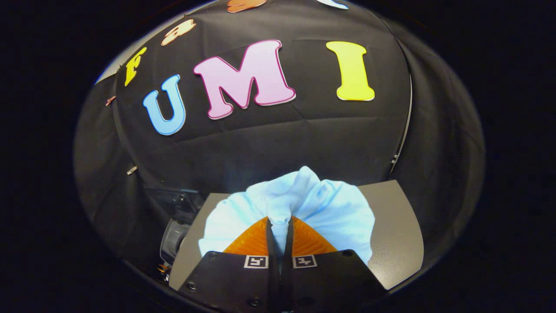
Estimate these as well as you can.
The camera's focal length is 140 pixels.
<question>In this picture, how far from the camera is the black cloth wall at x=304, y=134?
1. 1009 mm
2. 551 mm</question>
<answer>2</answer>
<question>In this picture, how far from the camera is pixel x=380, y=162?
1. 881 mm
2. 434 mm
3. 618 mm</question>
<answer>3</answer>
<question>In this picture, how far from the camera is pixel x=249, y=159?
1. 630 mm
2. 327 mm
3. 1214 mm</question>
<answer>1</answer>
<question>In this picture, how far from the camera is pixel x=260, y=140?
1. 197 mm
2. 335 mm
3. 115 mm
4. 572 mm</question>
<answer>4</answer>
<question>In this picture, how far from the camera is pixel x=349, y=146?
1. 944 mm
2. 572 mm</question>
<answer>2</answer>
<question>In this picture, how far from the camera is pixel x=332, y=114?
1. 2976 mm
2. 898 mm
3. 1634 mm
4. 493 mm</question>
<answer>4</answer>
